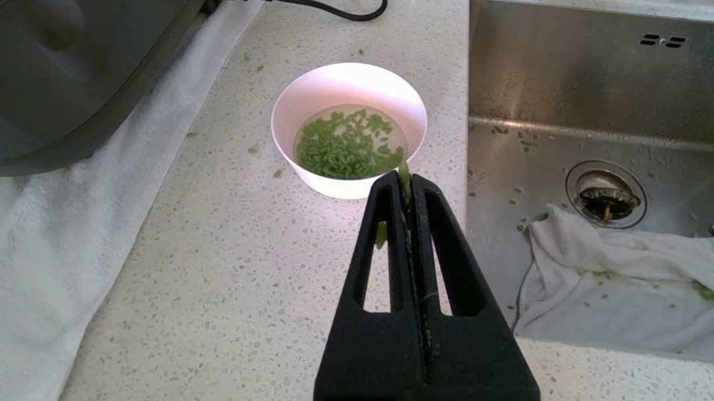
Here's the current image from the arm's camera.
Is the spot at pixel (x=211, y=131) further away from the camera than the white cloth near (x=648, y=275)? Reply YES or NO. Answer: NO.
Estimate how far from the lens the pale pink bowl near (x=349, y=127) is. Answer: Close to 35.8cm.
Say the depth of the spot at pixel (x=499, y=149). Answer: 62.5cm.
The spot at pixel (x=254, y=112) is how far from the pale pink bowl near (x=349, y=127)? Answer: Just about 9.2cm.
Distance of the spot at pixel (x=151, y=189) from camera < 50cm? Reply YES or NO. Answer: YES.
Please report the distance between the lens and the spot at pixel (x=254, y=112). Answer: It's about 38.4cm away.
